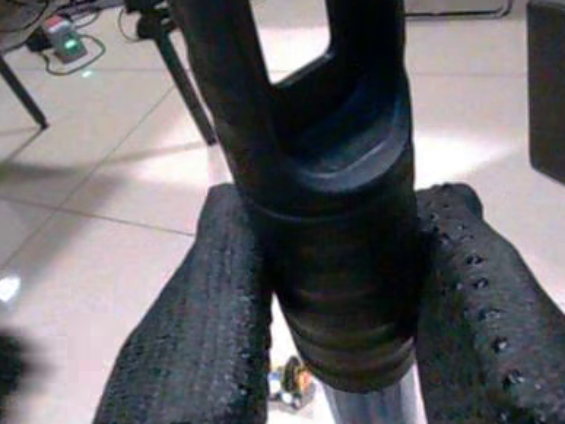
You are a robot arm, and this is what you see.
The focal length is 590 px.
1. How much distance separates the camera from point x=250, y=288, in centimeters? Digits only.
6.9
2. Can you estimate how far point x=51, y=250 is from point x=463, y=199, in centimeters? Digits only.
115.7
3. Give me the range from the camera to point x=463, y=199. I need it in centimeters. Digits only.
9.1
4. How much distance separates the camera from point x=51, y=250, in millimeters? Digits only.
1148
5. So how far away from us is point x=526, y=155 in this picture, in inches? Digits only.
37.7
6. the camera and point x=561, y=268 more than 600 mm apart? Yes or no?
yes
